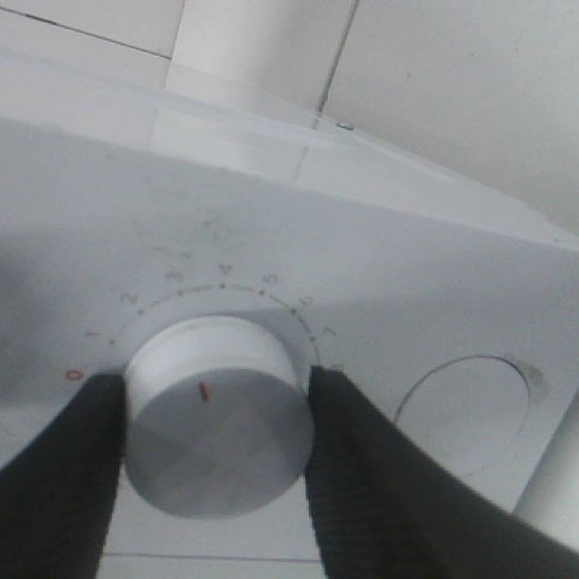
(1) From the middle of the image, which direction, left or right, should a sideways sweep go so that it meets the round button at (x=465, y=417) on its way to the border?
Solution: right
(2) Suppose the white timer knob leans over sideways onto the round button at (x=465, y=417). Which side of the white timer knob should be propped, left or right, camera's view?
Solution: right
